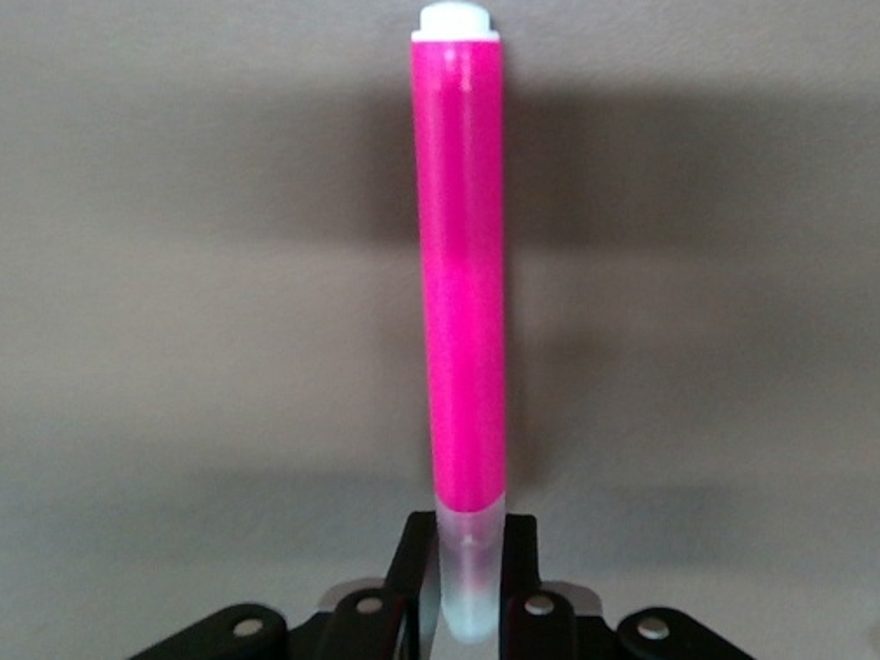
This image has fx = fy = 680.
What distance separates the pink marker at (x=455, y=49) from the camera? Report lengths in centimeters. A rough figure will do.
The pink marker at (x=455, y=49) sits about 11 cm away.
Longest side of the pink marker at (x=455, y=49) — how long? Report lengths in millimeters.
131 mm, roughly.
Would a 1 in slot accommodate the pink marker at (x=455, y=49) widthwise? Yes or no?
Yes.
